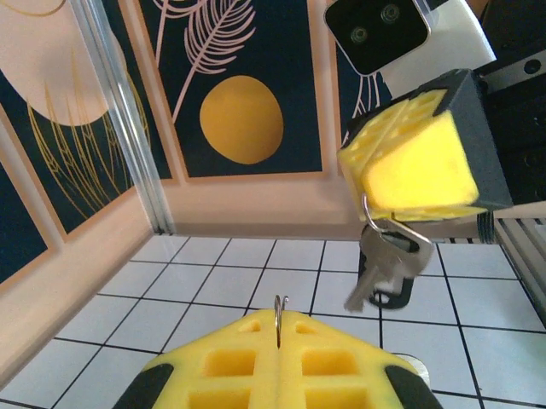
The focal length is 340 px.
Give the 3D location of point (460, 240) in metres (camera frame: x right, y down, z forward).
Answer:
(0.351, 0.064, 0.622)

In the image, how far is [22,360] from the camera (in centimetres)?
50.9

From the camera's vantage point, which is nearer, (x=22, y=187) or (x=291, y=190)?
(x=22, y=187)

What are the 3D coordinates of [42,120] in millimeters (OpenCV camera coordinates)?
(-384, -144, 560)

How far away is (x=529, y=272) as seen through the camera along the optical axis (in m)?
0.511

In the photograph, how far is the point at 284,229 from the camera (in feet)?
2.565

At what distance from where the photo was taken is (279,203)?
75.3 centimetres

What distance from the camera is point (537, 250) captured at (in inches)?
21.64

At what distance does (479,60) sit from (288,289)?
0.452 meters

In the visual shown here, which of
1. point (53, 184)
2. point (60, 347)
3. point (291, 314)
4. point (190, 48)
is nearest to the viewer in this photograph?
point (291, 314)

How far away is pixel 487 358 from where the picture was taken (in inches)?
15.75

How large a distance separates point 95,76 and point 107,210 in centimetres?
27.1

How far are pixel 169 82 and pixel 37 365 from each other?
0.539 meters

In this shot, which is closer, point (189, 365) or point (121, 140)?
point (189, 365)

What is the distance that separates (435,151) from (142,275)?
634 millimetres

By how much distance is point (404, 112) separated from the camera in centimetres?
14.3

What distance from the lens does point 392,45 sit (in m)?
0.168
